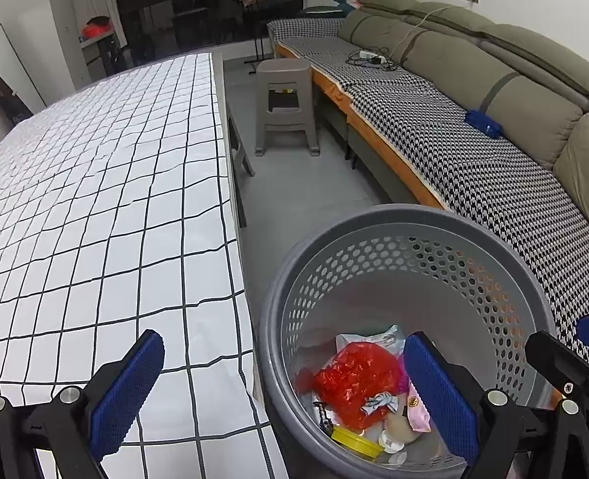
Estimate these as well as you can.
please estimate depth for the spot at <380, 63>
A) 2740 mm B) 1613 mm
B) 1613 mm
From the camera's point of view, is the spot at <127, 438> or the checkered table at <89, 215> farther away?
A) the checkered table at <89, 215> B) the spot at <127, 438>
A) the checkered table at <89, 215>
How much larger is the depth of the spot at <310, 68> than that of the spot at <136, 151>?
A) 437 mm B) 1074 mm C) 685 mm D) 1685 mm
B) 1074 mm
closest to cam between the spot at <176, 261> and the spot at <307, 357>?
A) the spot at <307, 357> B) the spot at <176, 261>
B) the spot at <176, 261>
